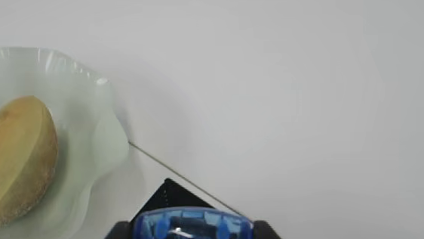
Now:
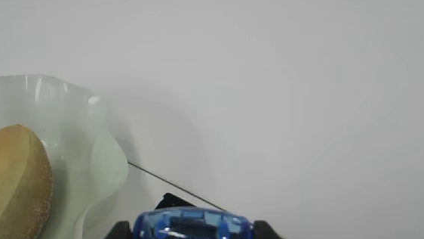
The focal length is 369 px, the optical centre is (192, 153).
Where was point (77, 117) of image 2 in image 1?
[83, 94]
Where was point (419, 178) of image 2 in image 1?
[366, 184]
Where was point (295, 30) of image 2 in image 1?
[286, 36]
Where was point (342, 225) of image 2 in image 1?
[299, 215]
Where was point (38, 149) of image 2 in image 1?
[48, 121]
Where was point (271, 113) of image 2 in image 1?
[255, 111]
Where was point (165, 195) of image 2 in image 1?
[165, 181]
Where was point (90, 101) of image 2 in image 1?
[98, 82]
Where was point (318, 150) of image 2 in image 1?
[290, 150]
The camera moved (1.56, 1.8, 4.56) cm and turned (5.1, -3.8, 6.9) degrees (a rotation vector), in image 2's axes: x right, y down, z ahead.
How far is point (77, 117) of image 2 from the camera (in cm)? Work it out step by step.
In image 1: (83, 94)
Lens distortion: small
With the camera's turn undone = (83, 94) rotated by (-5.1, 3.8, -6.9) degrees = (106, 140)
Disparity in x = 106 - 77 = 29 px
Pixels from centre = 106 - 192 = -86 px
Depth = (focal length * move right - pixels from centre * move ahead) / disparity = (369 * 1.56 - (-86) * 4.56) / 29 = (575.64 - (-392.16)) / 29 = 967.8 / 29 = 33.4 cm
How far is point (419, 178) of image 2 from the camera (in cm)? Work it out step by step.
In image 1: (366, 184)
Lens distortion: small
With the camera's turn undone = (366, 184) rotated by (-5.1, 3.8, -6.9) degrees = (403, 195)
Disparity in y = 195 - 178 = 17 px
Pixels from centre = 195 - 153 = 42 px
Depth = (focal length * move down - pixels from centre * move ahead) / disparity = (369 * 1.8 - 42 * 4.56) / 17 = (664.2 - 191.52) / 17 = 472.68 / 17 = 27.8 cm
